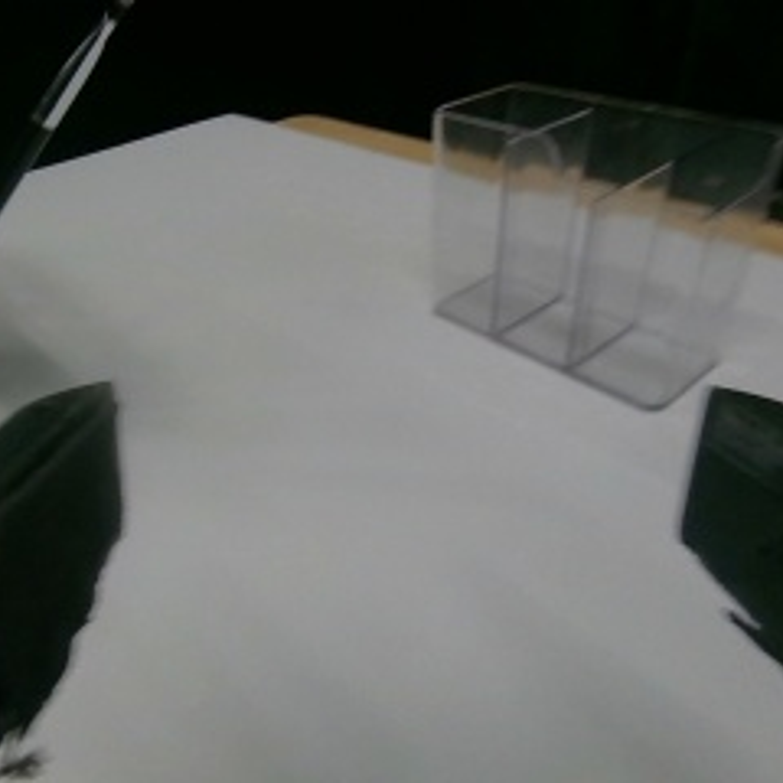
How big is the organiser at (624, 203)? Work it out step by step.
Physical size ≈ 13.0 cm
Opposite edges: (436, 219), (742, 272)
Apparent size = √((742 − 436)² + (272 − 219)²) = 311 px
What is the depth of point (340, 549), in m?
0.242
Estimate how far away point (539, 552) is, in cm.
23.6
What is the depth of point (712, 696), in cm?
19.2
